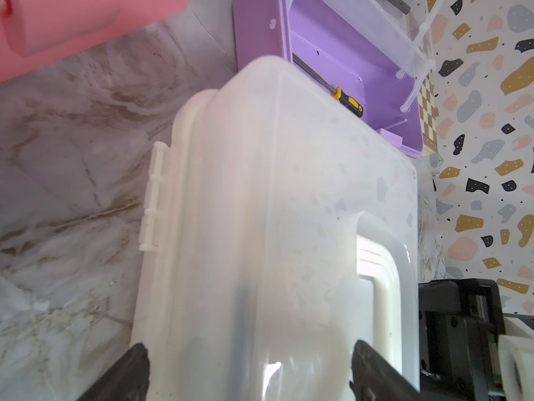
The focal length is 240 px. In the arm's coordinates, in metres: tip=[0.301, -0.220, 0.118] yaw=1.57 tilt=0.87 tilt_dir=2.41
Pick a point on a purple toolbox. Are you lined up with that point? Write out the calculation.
Purple toolbox: at (310, 31)
Spot straight below the gripper: (251, 354)
Error right in the picture ~ 0.157 m
Error up in the picture ~ 0.293 m
Picture right, in the arm's axes = (cos(yaw), sin(yaw)) = (cos(1.57), sin(1.57)) = (0.001, 1.000)
Picture up, in the arm's axes = (-sin(yaw), cos(yaw)) = (-1.000, 0.001)
Move = error right * picture right + error up * picture up = 0.157 * (0.001, 1.000) + 0.293 * (-1.000, 0.001) = (-0.293, 0.157) m
Goal = tip + move = (0.301, -0.220) + (-0.293, 0.157) = (0.008, -0.063) m
Distance to move = sqrt((-0.293)**2 + 0.157**2) = 0.332 m
Lined up (within 0.02 m)? 0.332 >= 0.02, so no
